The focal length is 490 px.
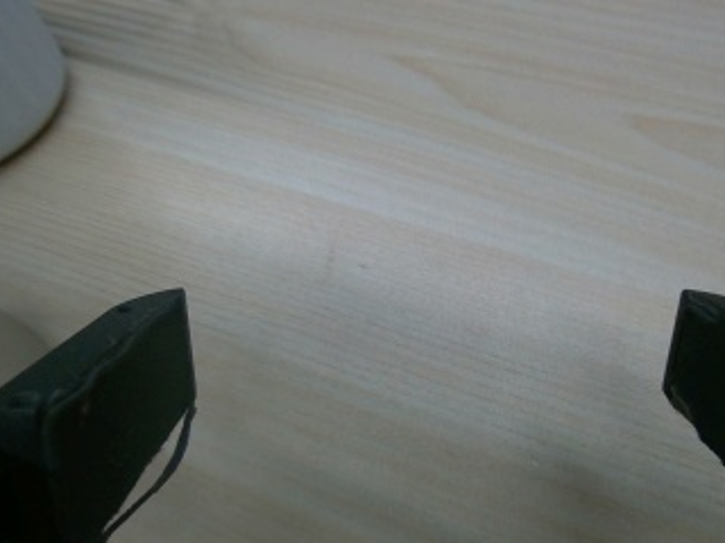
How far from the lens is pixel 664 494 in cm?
10.5

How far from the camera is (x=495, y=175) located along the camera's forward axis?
0.495 ft

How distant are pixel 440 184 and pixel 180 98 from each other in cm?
9.8

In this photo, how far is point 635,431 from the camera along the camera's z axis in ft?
0.367

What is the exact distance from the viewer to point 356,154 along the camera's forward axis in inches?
6.24

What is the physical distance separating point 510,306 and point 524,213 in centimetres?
3.1

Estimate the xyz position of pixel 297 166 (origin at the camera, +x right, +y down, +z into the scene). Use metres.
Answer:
(-0.020, -0.033, 0.157)

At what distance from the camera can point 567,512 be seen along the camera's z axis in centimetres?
10.5

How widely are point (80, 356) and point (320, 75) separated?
0.463ft

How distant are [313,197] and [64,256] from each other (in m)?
0.074

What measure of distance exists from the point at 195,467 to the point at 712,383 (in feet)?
0.345

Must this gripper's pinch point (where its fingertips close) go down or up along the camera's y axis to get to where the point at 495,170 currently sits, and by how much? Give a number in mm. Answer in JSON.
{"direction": "up", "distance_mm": 38}

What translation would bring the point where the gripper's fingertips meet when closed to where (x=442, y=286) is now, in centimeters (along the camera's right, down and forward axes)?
(0.8, -0.2, 2.2)

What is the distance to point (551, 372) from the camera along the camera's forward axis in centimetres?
12.0

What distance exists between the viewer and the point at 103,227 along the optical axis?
15.0 centimetres

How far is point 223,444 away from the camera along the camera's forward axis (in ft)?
0.383

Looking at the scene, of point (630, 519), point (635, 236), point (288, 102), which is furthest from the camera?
point (288, 102)

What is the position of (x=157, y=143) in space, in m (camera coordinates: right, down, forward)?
(-0.068, -0.043, 0.166)

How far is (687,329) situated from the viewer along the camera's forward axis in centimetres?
7.9

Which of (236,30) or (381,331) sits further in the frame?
(236,30)

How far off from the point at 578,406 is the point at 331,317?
2.56 inches

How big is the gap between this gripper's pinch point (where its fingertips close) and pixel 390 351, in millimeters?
21

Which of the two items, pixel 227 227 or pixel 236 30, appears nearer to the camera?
pixel 227 227

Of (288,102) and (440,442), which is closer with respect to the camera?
(440,442)

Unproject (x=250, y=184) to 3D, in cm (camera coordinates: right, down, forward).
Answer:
(-3.5, -2.7, 15.5)

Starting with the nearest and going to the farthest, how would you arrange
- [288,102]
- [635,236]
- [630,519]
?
[630,519], [635,236], [288,102]

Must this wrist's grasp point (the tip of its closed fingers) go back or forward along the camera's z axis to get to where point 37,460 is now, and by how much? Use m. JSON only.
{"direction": "back", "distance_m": 0.057}
